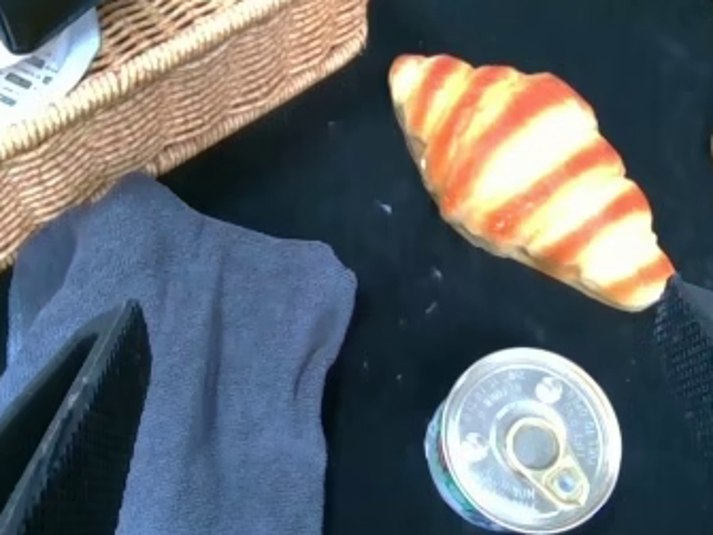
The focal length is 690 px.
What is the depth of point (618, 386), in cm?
29.3
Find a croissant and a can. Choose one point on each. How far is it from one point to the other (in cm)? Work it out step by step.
Croissant: at (522, 169), depth ≈ 27.7 cm
Can: at (522, 433), depth ≈ 24.6 cm
Difference in the image plane ≈ 10.2 cm
Depth difference = 27.7 - 24.6 = 3.1 cm
Total distance = sqrt(difference in the image plane^2 + depth difference^2) = sqrt(10.2^2 + 3.1^2) = 10.7 cm
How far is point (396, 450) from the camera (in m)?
0.272
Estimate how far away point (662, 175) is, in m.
0.332
